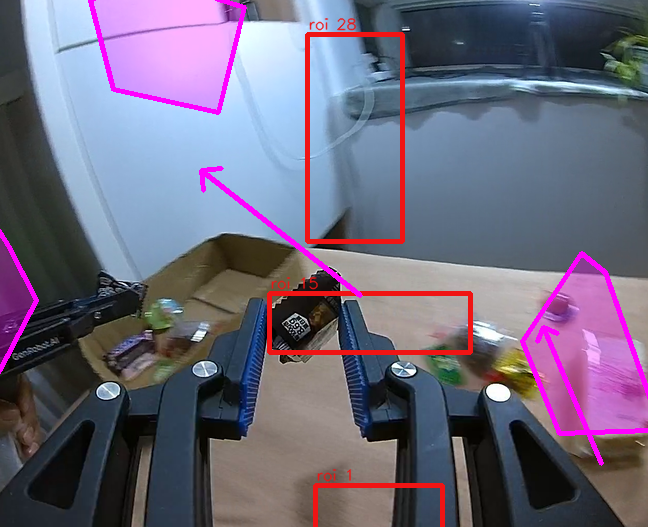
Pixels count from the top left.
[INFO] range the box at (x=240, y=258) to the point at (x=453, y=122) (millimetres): 558
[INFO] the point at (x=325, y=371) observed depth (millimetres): 296
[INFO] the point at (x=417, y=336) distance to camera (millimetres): 310
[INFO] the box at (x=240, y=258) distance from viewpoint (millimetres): 452
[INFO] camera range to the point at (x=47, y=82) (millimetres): 210
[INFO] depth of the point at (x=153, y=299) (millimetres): 385
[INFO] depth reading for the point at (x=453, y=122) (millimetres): 644
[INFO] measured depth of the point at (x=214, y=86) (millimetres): 439
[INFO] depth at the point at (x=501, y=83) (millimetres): 536
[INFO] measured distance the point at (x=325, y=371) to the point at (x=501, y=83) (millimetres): 663
